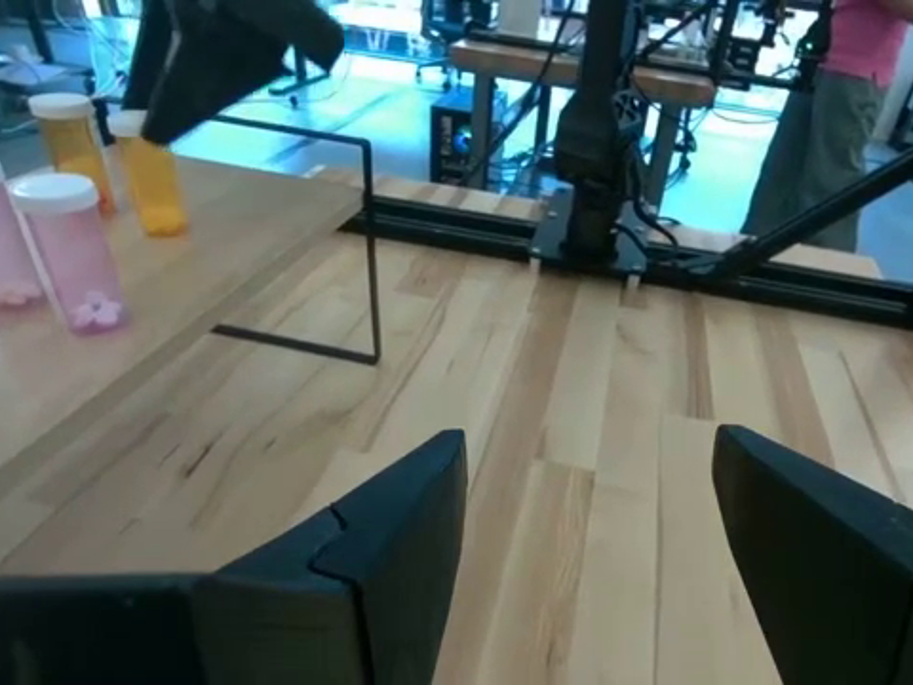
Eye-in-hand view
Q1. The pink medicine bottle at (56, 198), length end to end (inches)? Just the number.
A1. 2.6

